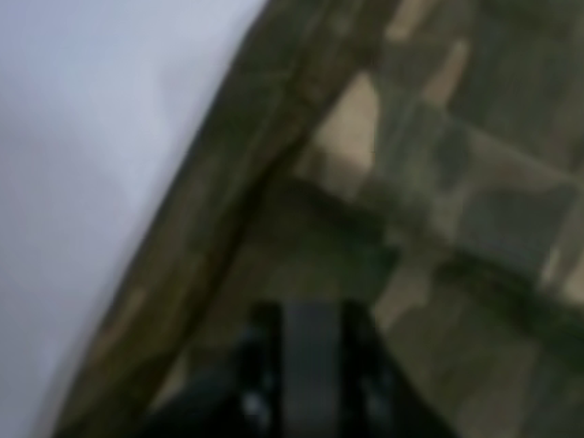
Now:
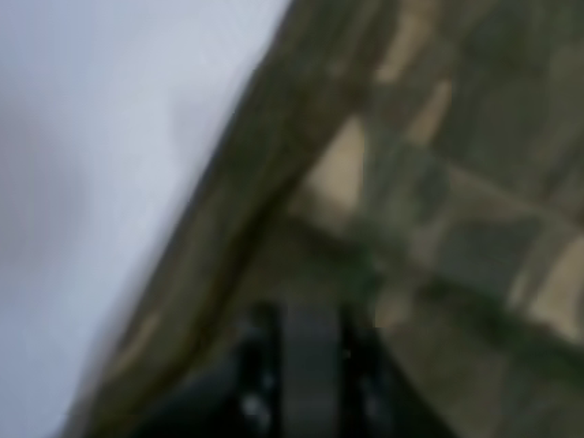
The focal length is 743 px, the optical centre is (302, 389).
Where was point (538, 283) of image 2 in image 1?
[572, 260]
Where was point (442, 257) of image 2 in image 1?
[466, 228]
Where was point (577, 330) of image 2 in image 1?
out of view
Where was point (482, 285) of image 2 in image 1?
[511, 261]
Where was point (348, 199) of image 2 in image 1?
[363, 159]
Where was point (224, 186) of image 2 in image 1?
[215, 152]
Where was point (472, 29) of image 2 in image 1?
out of view
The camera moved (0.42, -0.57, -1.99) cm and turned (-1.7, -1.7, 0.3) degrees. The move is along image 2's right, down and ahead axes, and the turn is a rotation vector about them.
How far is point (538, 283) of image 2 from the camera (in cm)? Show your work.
Same point in image 1: (572, 260)
Lens distortion: small
Without the rotation = (572, 260) rotated by (1.7, 1.7, -0.3) degrees = (598, 234)
Disparity in x = 598 - 538 = 60 px
Pixels from centre = 598 - 302 = 296 px
Depth = (focal length × move right - pixels from centre × move ahead) / disparity = (743 × 0.42 - 296 × (-1.99)) / 60 = (312.06 - (-589.04)) / 60 = 901.1 / 60 = 15.0 cm
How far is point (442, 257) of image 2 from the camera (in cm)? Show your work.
Same point in image 1: (466, 228)
Lens distortion: small
Without the rotation = (466, 228) rotated by (1.7, 1.7, -0.3) degrees = (490, 203)
Disparity in y = 203 - 257 = -54 px
Pixels from centre = 203 - 389 = -186 px
Depth = (focal length × move down - pixels from centre × move ahead) / disparity = (743 × (-0.57) - (-186) × (-1.99)) / (-54) = (-423.51 - 370.14) / (-54) = -793.65 / (-54) = 14.7 cm
